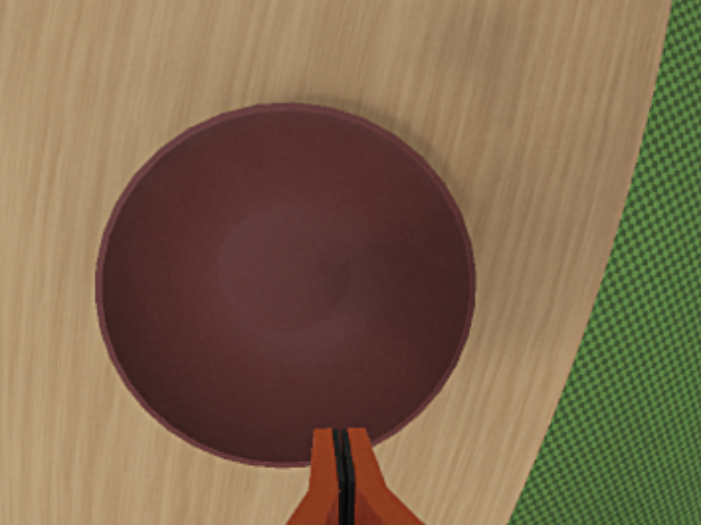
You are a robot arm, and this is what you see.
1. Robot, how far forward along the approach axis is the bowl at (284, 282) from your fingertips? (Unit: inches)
That'd be 6.5 in.
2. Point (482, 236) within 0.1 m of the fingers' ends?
no
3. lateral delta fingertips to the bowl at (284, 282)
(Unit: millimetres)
Roughly 16 mm left for the bowl at (284, 282).
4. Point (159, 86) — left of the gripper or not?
yes
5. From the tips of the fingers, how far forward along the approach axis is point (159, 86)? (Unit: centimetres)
That'd be 16.4 cm.
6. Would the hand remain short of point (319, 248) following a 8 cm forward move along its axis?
yes
